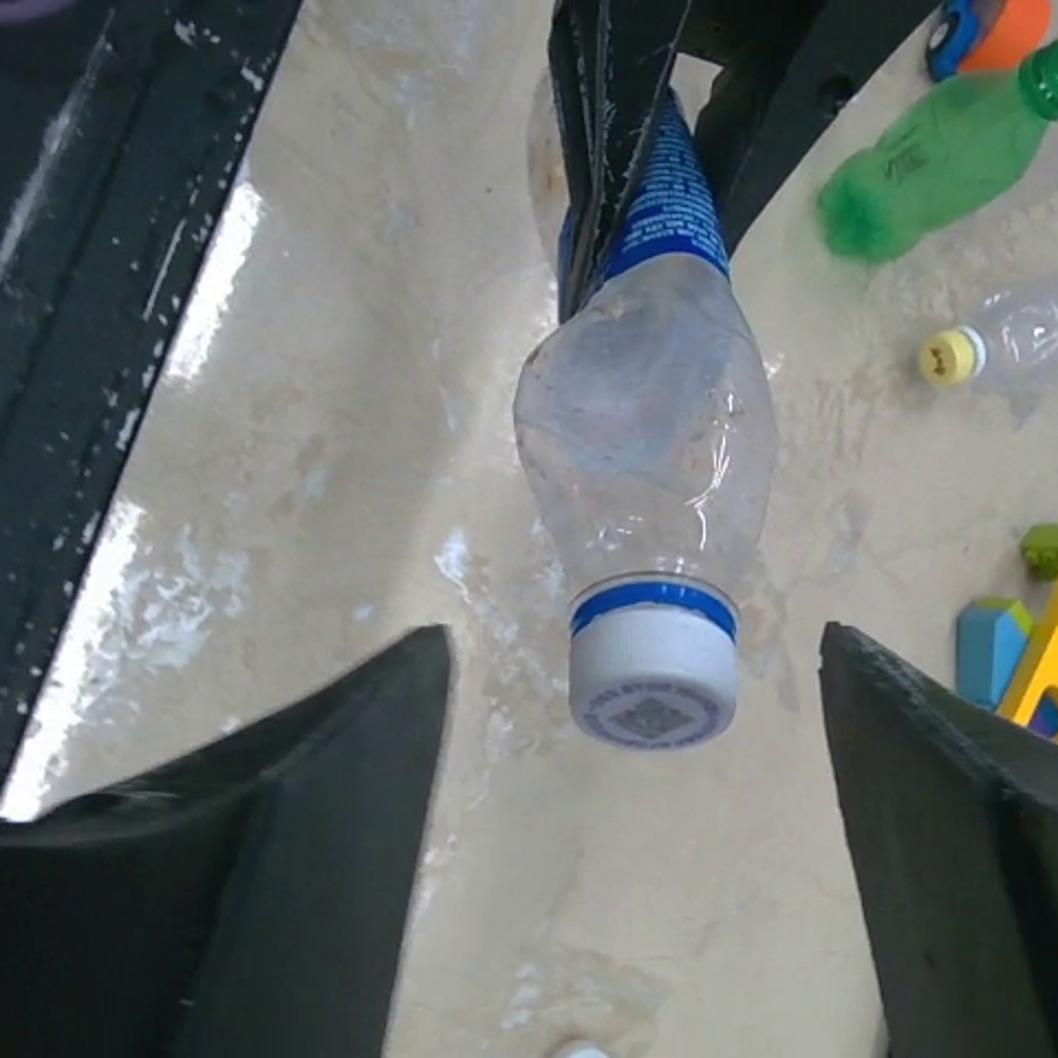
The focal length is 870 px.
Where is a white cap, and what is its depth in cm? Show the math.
Pixel: (651, 662)
Edges: (568, 678), (738, 668)
Apparent size = sqrt((738 - 568)**2 + (678 - 668)**2) = 170 px
Actual size ~ 2.9 cm
Distance = focal length * actual size / apparent size = 870 * 2.9 / 170 = 14.8 cm
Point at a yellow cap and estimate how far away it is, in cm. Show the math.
Pixel: (948, 358)
Edges: (922, 371), (975, 344)
Apparent size = sqrt((975 - 922)**2 + (371 - 344)**2) = 59 px
Actual size ~ 3.1 cm
Distance = focal length * actual size / apparent size = 870 * 3.1 / 59 = 45.7 cm
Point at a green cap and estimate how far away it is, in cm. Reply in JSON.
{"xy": [1056, 76], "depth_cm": 36.1}
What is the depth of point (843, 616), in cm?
47.7
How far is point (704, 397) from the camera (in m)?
0.17
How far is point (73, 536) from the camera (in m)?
0.34
